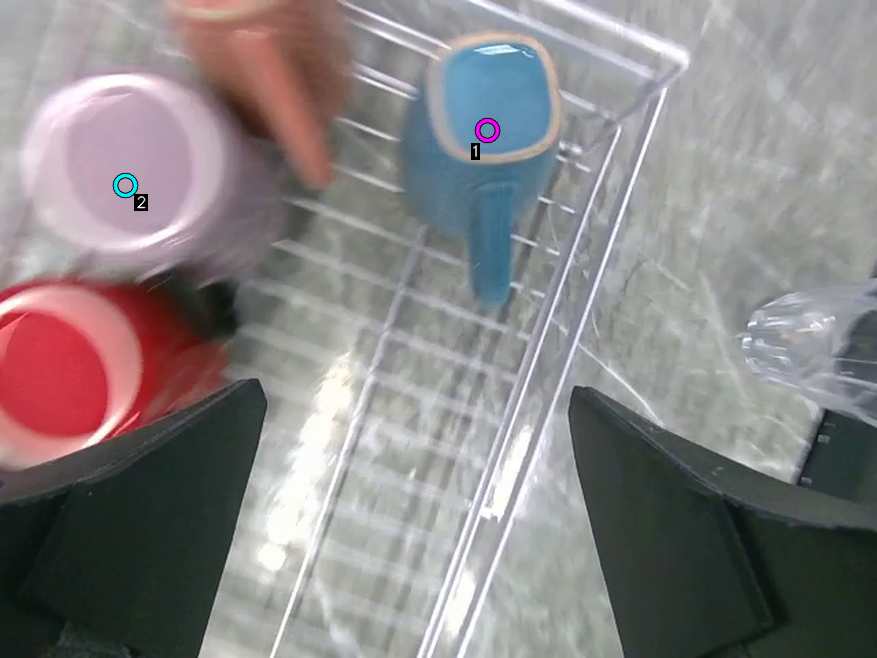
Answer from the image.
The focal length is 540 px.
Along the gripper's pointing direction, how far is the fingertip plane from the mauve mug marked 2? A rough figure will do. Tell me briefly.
About 0.10 m.

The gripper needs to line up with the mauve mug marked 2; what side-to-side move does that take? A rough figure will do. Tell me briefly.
Probably 0.12 m left.

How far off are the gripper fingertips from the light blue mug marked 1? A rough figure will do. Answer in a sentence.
I estimate 0.11 m.

